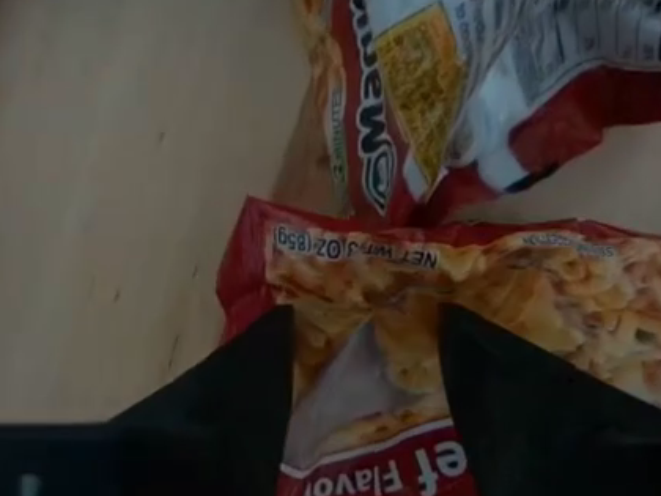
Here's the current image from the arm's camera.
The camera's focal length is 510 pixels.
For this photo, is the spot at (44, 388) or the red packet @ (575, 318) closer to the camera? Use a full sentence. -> Between the spot at (44, 388) and the red packet @ (575, 318), the one more in the foreground is the red packet @ (575, 318).
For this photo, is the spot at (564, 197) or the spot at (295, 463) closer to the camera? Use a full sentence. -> Between the spot at (564, 197) and the spot at (295, 463), the one more in the foreground is the spot at (295, 463).
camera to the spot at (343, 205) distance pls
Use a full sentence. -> The spot at (343, 205) appears at a camera distance of 12 centimetres.
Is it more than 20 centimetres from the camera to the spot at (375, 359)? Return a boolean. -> False
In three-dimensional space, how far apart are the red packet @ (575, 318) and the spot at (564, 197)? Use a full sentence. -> As the crow flies, the red packet @ (575, 318) to the spot at (564, 197) is 4 centimetres.
